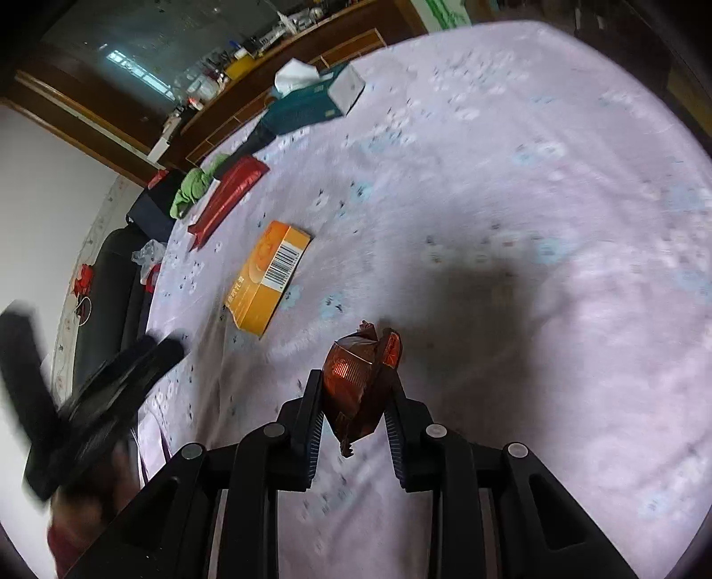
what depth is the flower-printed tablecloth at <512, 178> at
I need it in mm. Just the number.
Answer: 165
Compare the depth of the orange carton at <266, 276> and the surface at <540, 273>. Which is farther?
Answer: orange carton at <266, 276>
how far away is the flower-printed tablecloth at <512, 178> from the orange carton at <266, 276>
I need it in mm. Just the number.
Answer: 219
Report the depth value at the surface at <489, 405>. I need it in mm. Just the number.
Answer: 134
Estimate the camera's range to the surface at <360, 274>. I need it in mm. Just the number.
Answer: 209
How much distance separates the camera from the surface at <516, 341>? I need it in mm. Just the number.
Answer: 137
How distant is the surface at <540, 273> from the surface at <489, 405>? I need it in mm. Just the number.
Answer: 86
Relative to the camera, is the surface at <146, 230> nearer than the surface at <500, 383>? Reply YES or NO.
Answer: NO
